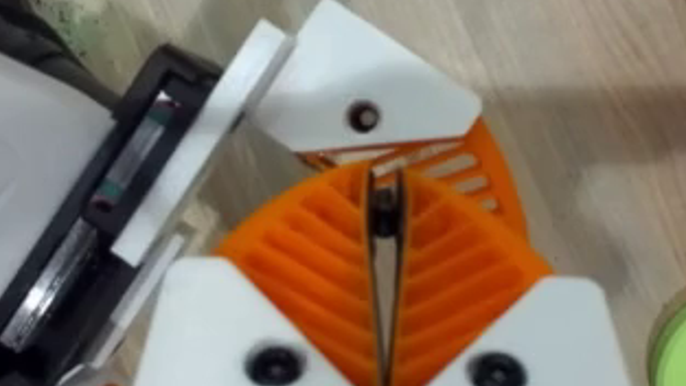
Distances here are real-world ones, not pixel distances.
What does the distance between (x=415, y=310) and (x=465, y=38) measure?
0.884 ft

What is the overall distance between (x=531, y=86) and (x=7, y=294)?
0.844 ft

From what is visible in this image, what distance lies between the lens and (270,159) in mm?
405

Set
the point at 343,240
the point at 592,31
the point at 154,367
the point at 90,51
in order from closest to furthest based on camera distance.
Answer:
the point at 154,367 → the point at 343,240 → the point at 592,31 → the point at 90,51

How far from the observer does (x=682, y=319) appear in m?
0.370

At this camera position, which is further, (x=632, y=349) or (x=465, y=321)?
(x=632, y=349)

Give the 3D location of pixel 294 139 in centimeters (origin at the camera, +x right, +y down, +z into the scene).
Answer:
(-1.3, -1.5, 21.5)

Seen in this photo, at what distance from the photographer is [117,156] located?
0.205m

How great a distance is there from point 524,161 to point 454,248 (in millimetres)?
248

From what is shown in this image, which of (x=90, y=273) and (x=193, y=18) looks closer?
(x=90, y=273)

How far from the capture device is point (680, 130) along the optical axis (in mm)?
372

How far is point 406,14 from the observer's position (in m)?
0.385

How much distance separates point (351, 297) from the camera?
0.452 ft

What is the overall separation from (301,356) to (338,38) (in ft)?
0.377

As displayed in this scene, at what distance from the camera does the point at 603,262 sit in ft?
1.264

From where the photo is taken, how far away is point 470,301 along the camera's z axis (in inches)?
5.36

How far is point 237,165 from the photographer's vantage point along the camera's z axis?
408 millimetres

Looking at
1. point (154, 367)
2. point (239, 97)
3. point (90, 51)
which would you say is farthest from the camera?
point (90, 51)

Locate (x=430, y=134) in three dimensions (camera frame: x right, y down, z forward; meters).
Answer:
(0.023, -0.016, 0.213)

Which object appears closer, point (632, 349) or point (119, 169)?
point (119, 169)

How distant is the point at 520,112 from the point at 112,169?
23.0 centimetres

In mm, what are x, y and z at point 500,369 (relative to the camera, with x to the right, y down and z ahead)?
(23, 25, 116)

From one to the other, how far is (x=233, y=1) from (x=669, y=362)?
270 millimetres
